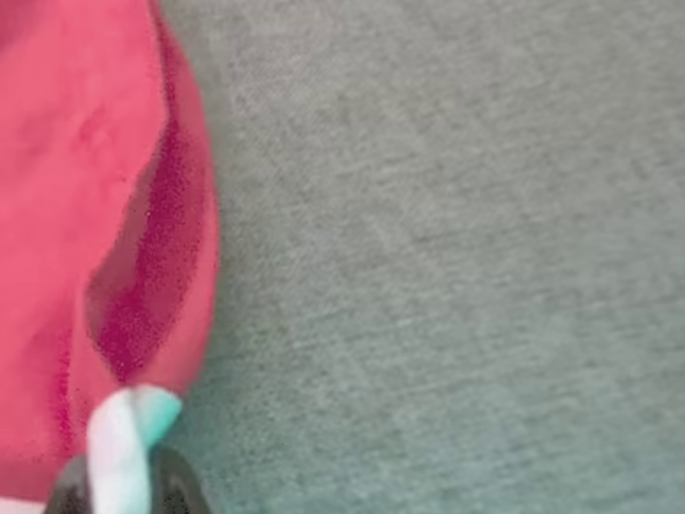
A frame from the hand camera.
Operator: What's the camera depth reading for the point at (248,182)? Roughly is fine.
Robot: approximately 135 millimeters
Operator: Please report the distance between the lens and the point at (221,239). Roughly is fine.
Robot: approximately 128 millimeters
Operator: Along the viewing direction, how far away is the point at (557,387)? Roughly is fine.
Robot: approximately 116 millimeters
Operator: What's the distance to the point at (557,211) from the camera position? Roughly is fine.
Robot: approximately 136 millimeters
